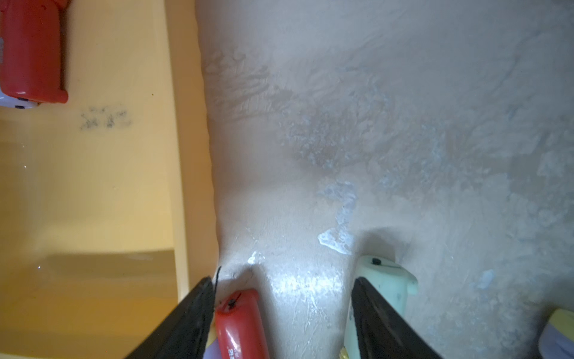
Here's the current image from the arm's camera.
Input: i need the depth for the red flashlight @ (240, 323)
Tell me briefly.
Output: Somewhere near 15.7 cm.
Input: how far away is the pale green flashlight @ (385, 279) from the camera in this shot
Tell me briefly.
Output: 13.7 cm or so.
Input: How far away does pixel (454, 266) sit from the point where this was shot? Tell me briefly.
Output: Roughly 15.8 cm.
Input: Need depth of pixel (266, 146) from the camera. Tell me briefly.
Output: Roughly 18.0 cm from the viewpoint.
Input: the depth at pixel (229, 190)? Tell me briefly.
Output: 18.7 cm, roughly.
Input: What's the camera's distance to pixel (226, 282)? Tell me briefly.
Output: Somewhere near 19.2 cm.
